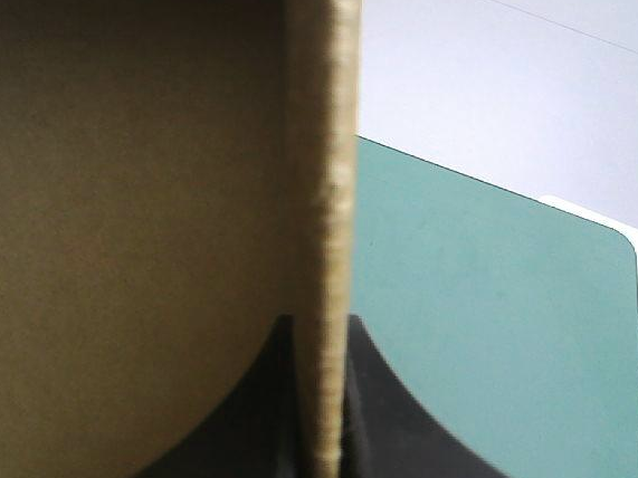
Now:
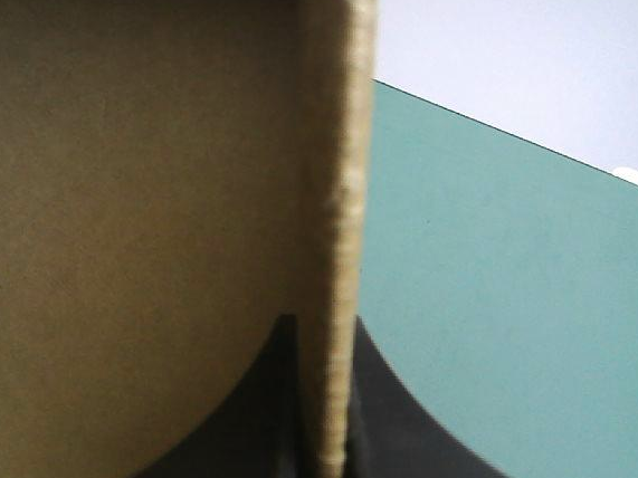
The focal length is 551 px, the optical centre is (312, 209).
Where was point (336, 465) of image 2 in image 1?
moved
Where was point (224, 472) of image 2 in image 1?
on the gripper
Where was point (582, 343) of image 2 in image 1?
[511, 345]
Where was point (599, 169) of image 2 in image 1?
[518, 193]
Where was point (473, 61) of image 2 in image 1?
[404, 104]
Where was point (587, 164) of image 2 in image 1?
[506, 190]
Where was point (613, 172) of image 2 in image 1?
[530, 196]
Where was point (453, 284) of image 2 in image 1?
[395, 298]
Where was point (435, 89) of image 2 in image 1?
[371, 129]
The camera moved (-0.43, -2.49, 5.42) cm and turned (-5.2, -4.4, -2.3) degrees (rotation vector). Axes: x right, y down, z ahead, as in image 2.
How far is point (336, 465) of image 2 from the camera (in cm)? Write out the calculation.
Match in image 1: it moved, so can't triangulate
Estimated depth ≈ 8.4 cm
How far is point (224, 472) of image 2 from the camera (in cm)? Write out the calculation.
Match in image 1: it moves with the camera, so can't triangulate
Estimated depth ≈ 6.5 cm
